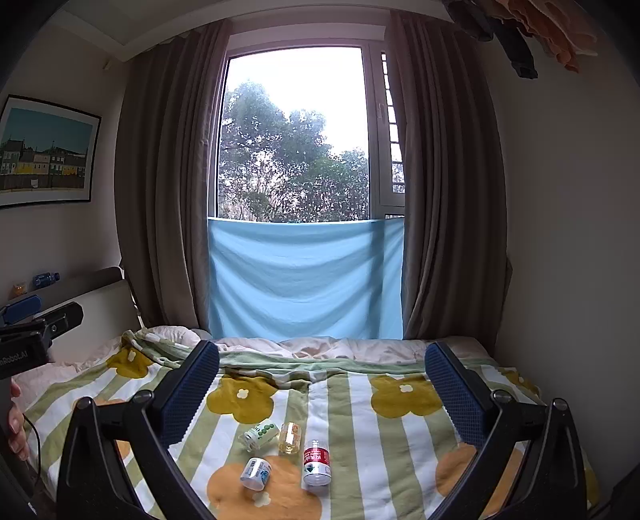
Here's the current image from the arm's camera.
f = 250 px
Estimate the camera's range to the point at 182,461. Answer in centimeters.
43.7 cm
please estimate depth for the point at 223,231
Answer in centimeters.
124.3 cm
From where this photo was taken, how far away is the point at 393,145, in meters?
1.151 m
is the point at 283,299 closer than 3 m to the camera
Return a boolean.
True
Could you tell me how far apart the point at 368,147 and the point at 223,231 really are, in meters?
0.897 m
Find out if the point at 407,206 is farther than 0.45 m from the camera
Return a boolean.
True
